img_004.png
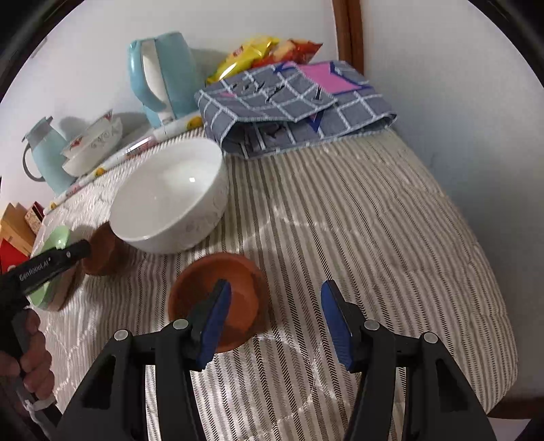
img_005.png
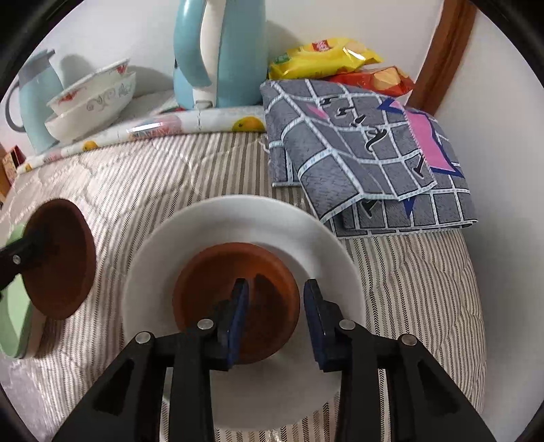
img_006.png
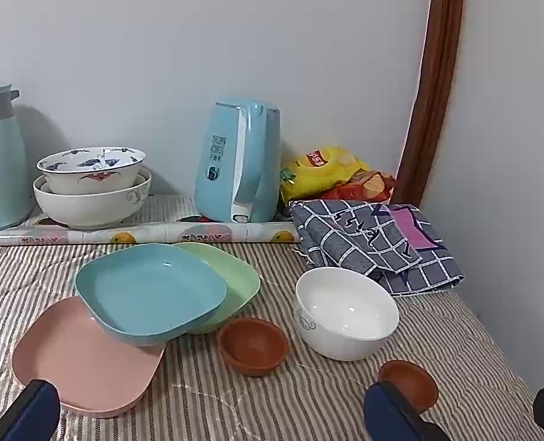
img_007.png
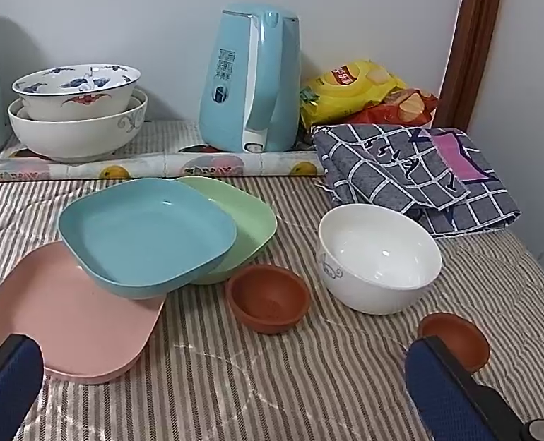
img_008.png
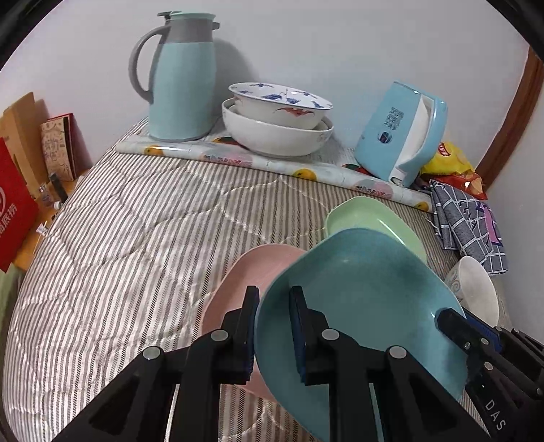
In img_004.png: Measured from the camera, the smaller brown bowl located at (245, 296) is 14.2 centimeters away.
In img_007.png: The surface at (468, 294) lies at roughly 43.9 centimeters from the camera.
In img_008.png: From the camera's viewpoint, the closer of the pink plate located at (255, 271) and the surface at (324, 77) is the pink plate located at (255, 271).
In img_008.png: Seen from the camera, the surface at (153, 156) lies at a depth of 32.3 centimeters.
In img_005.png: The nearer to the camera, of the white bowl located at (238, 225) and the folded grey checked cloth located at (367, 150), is the white bowl.
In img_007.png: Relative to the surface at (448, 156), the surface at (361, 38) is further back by 12.2 centimeters.
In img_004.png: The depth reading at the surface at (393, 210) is 17.6 centimeters.
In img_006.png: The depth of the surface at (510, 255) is 57.9 centimeters.
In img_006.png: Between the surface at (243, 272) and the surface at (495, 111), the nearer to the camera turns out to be the surface at (243, 272).
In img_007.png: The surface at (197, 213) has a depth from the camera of 40.6 centimeters.
